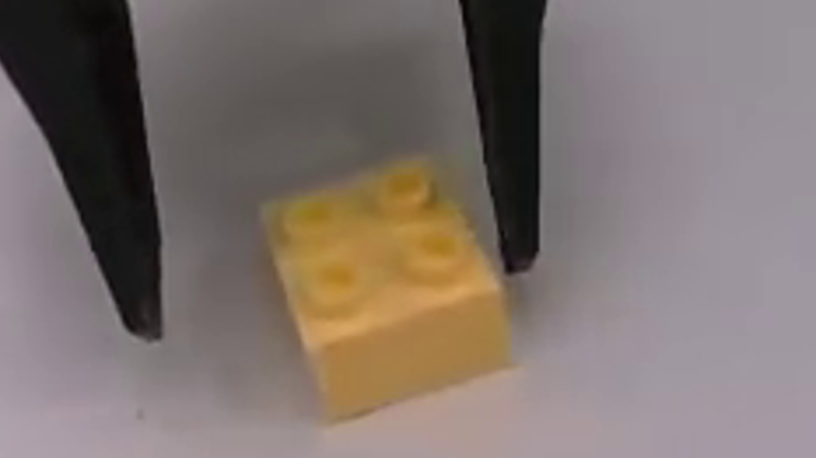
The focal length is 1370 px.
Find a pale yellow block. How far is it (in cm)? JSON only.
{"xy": [386, 274], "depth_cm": 21.9}
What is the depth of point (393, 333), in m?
0.215
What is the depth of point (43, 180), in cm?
28.6
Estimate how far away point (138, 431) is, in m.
0.235
